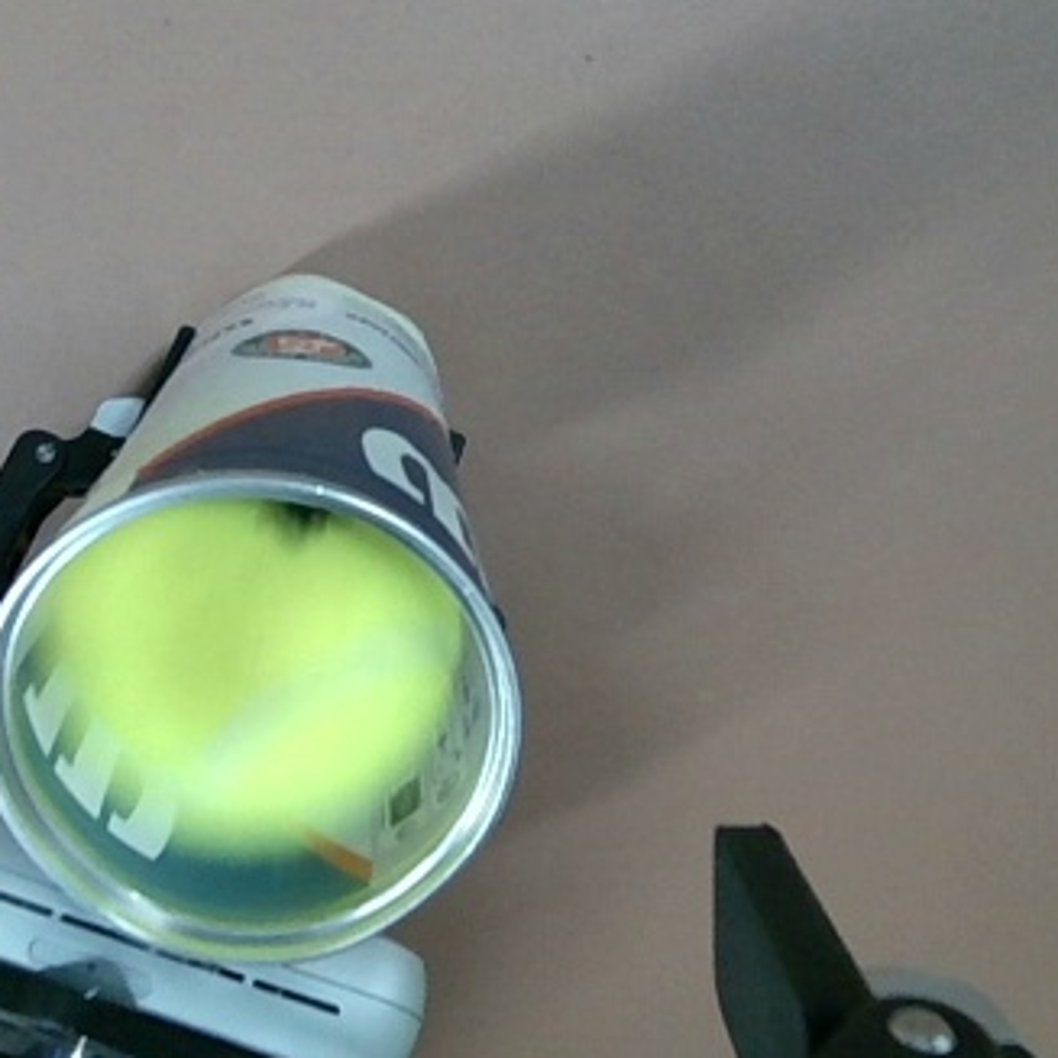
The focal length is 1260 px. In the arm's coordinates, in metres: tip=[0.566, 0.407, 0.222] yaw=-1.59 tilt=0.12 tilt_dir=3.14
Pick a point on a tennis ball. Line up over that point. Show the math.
Tennis ball: at (263, 648)
Going straight down, the gripper lands at: (362, 704)
Offset right in the picture ≈ -0.016 m
Offset up in the picture ≈ 0.010 m
Picture right, in the arm's axes = (cos(yaw), sin(yaw)) = (cos(-1.59), sin(-1.59)) = (-0.019, -1.000)
Picture up, in the arm's axes = (-sin(yaw), cos(yaw)) = (1.000, -0.019)
Move = offset right × picture right + offset up × picture up = -0.016 × (-0.019, -1.000) + 0.010 × (1.000, -0.019) = (0.010, 0.016) m
Target = tip + move = (0.566, 0.407) + (0.010, 0.016) = (0.576, 0.423) m
Length of the move = √(0.010² + 0.016²) = 0.019 m
Already lined up (within 0.02 m)? 0.019 < 0.02, so yes
